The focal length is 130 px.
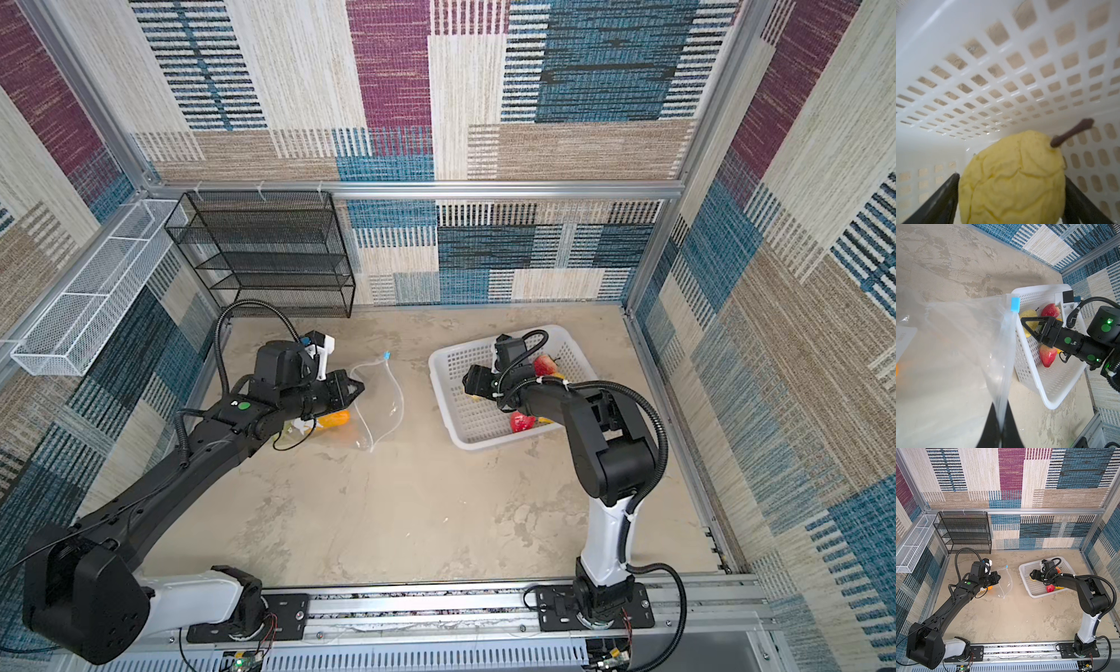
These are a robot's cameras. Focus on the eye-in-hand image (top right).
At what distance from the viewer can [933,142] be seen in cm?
12.7

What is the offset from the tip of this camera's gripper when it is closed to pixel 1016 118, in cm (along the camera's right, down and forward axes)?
(0.8, -4.4, 0.9)

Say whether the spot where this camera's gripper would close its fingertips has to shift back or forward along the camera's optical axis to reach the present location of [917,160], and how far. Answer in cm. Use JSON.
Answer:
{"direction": "forward", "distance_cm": 2.7}

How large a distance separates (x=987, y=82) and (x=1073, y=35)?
0.04m

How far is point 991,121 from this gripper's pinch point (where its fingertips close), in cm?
4.5

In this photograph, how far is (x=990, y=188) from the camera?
0.222 ft

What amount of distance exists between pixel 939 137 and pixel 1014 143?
0.284ft

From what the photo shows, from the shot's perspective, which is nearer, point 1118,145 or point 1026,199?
point 1026,199

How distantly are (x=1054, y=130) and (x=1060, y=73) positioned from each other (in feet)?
0.21

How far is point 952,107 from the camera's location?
0.269 ft

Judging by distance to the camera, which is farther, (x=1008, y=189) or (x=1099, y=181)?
(x=1099, y=181)

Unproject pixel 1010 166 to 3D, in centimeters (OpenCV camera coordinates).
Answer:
(0.2, 2.8, 7.1)

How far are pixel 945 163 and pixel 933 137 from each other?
0.114 ft

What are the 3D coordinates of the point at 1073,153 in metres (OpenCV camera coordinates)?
(0.054, 0.032, 0.105)

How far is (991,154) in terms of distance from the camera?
0.261 ft

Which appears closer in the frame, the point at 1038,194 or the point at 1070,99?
the point at 1038,194

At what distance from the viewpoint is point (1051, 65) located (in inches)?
2.40

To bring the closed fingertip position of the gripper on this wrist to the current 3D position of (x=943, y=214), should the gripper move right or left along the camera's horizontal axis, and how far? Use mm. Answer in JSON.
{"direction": "left", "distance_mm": 39}

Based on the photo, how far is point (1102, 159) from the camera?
9.5 centimetres

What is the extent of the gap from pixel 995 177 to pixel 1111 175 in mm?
85

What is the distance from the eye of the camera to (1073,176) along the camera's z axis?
0.10 m

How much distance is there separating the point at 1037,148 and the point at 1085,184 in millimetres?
58

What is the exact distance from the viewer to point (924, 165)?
0.411 feet

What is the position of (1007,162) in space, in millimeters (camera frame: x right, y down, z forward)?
(-1, 27, 73)

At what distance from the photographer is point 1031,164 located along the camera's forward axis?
0.231ft
